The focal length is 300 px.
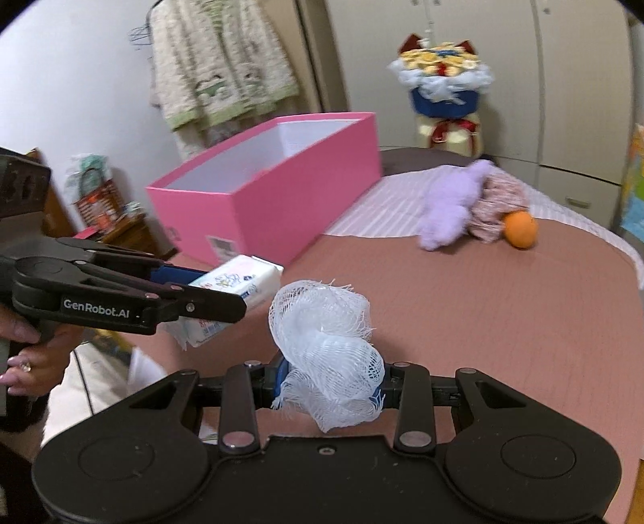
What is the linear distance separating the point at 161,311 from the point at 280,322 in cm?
6.4

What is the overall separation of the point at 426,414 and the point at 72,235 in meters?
1.670

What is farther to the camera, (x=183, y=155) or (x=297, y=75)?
(x=297, y=75)

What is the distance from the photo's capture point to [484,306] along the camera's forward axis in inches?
9.30

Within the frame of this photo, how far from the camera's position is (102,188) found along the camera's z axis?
1.089 metres

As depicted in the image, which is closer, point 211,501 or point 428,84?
point 211,501

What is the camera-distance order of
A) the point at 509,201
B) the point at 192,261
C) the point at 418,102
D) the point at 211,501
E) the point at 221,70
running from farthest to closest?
the point at 221,70 → the point at 418,102 → the point at 192,261 → the point at 509,201 → the point at 211,501

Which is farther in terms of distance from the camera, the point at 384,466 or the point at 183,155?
the point at 183,155

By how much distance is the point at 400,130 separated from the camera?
3.163 feet

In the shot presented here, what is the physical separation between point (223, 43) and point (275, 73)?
0.257 metres

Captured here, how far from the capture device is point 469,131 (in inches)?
26.68

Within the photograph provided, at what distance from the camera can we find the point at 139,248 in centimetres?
112.1

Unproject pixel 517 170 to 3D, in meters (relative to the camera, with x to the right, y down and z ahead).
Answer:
(0.666, -0.396, 0.831)

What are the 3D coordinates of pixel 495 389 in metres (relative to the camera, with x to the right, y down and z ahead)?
(0.050, 0.030, 0.073)

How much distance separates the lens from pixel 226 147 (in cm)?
43.1

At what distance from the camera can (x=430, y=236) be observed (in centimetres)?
29.4

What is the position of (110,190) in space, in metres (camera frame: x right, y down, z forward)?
(-1.039, -0.458, 1.131)

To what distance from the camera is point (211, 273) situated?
204mm

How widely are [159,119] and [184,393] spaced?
5.678 ft

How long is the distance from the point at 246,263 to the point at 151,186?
253 millimetres

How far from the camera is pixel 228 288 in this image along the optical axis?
0.621ft

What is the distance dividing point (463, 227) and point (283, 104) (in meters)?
1.171

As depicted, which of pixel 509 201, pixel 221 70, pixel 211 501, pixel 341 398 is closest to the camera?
pixel 211 501
